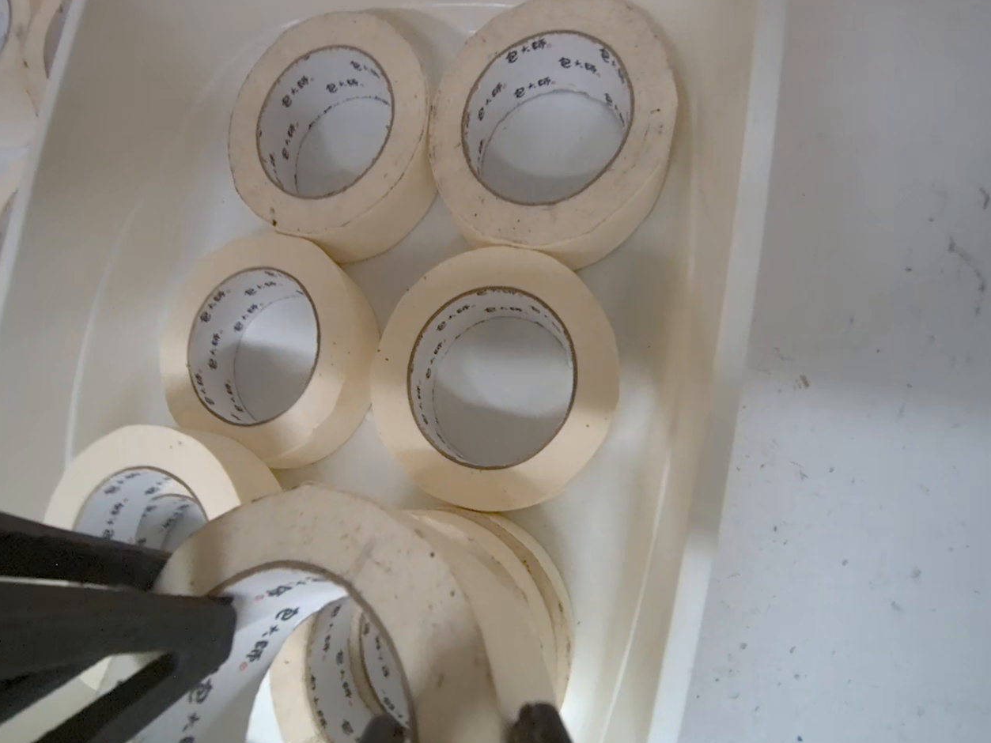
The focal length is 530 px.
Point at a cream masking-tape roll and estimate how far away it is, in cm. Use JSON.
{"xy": [614, 93], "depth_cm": 26.3}
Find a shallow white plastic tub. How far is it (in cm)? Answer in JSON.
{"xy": [134, 202], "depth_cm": 30.8}
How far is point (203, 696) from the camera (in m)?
0.131
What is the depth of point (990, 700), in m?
0.222
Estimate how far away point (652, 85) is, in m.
0.239
